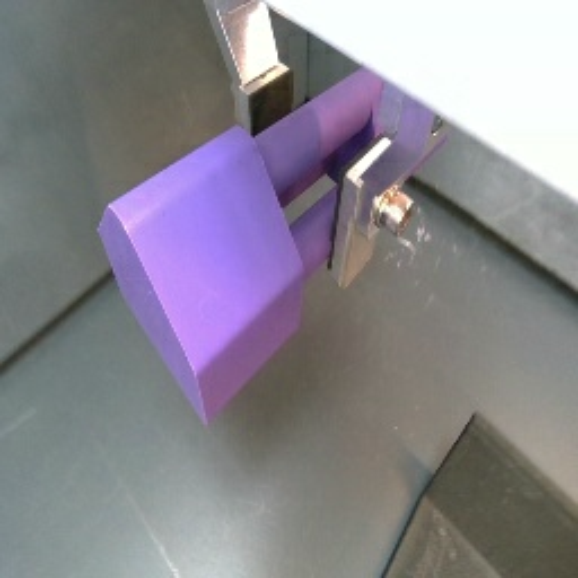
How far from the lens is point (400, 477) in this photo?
18.6cm

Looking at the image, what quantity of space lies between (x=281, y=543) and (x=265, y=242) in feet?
0.389

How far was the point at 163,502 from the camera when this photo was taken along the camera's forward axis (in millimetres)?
179

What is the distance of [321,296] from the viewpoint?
0.770 feet

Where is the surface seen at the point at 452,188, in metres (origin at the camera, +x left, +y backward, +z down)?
(-0.125, -0.258, -0.057)

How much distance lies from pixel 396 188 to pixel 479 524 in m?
0.130

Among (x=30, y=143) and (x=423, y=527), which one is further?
(x=30, y=143)

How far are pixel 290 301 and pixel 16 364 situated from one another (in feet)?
0.606

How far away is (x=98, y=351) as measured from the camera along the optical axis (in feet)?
0.706

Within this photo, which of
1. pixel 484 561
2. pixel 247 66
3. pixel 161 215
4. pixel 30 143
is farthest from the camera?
pixel 30 143

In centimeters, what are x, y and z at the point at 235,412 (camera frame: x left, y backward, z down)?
(2.6, -20.0, 5.1)

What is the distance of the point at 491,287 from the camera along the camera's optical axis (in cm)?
23.9

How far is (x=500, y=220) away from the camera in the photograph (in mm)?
244

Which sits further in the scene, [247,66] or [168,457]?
[168,457]

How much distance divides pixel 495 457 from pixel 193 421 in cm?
15.2

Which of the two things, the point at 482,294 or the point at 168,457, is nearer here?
the point at 168,457

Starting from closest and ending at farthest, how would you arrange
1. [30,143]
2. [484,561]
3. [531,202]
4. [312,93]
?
[484,561], [30,143], [531,202], [312,93]

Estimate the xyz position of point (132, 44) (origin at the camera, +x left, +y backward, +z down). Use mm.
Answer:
(99, -230, -122)

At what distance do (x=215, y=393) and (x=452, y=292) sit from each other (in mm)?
184

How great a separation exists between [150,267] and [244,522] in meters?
0.122

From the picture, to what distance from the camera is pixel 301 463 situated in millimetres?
188

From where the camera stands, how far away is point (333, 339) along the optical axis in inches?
8.69

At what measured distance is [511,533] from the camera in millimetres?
158
